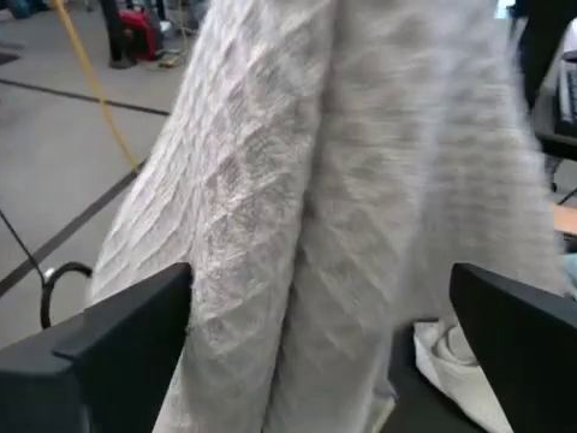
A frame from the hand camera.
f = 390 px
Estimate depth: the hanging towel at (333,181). 0.093m
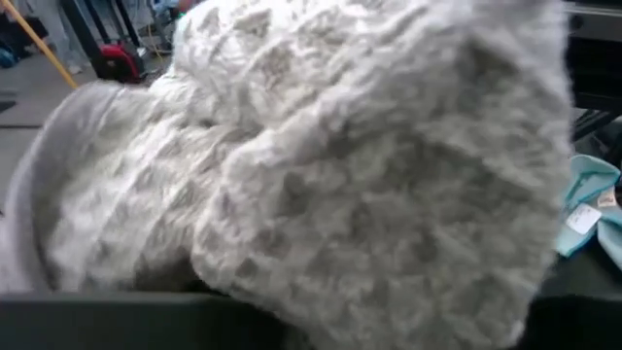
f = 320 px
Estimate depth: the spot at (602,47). 0.116m
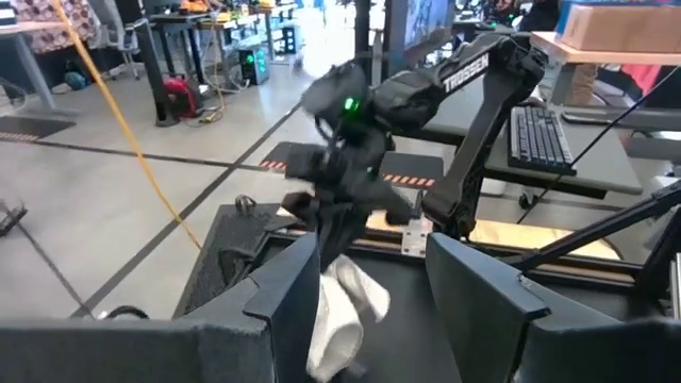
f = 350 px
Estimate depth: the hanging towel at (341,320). 0.405m
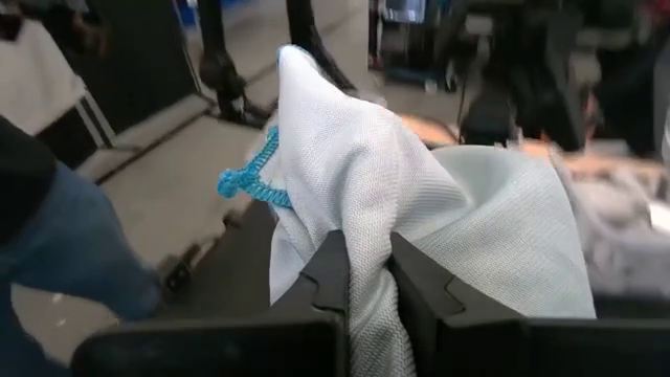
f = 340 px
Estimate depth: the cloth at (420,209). 0.108m
